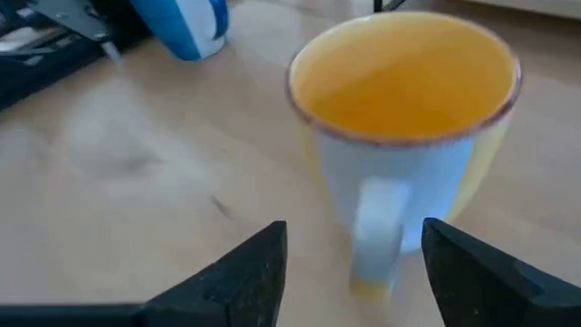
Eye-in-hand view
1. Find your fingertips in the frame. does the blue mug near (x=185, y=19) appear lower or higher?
higher
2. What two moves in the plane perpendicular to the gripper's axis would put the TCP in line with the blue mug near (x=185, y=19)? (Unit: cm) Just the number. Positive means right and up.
(-14, 9)
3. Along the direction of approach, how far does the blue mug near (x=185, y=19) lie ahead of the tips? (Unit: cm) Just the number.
23
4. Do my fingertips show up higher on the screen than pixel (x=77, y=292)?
yes
